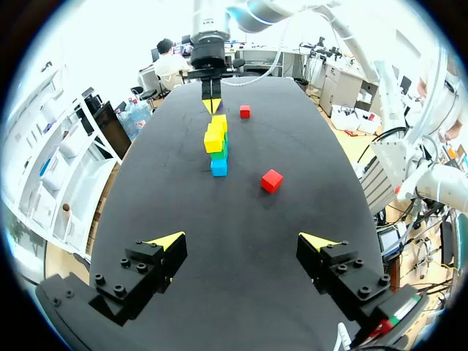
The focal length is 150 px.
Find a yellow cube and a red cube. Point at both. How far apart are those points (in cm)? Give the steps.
Yellow cube: pixel (213, 142), depth ≈ 28.1 cm
Red cube: pixel (272, 180), depth ≈ 29.1 cm
Difference in the image plane ≈ 13.2 cm
Depth difference = 29.1 − 28.1 = 1.0 cm
Distance = √(difference in the image plane² + depth difference²) = √(13.2² + 1.0²) = 13.2 cm
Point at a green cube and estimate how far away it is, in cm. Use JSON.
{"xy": [220, 155], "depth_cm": 31.2}
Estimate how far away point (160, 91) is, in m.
2.410
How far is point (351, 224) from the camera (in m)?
0.249
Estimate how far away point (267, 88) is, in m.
0.625
